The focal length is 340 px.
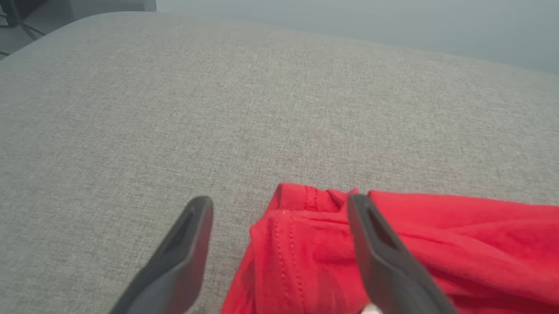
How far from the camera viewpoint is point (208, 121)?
0.240 m

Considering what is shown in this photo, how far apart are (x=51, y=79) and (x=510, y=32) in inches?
28.77

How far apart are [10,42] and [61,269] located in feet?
4.268

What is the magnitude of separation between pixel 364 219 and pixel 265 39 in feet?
1.000

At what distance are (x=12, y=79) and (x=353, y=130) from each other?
0.918 feet

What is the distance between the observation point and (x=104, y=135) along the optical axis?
225 mm

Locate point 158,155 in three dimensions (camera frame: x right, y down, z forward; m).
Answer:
(-0.075, -0.001, 0.212)

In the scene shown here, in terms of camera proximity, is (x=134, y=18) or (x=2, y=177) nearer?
(x=2, y=177)

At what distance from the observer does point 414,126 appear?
254 mm

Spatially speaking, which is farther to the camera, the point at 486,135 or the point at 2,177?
the point at 486,135

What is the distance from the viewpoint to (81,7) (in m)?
1.524

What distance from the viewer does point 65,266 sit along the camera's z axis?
0.156m

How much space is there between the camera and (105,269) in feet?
0.512

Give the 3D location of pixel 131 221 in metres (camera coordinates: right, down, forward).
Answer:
(-0.077, 0.034, 0.175)

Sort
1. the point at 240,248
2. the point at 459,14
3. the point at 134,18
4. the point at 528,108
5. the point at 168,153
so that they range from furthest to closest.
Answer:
the point at 459,14 > the point at 134,18 > the point at 528,108 > the point at 168,153 > the point at 240,248

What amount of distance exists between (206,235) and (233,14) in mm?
698

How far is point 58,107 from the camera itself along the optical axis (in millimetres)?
249

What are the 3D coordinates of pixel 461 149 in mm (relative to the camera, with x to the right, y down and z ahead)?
(129, -5, 236)

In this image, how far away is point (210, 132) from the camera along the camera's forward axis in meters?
0.232

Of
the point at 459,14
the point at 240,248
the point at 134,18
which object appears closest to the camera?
the point at 240,248

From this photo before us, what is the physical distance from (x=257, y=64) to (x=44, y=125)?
175 millimetres

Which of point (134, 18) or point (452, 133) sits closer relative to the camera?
point (452, 133)

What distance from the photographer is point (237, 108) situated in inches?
10.05
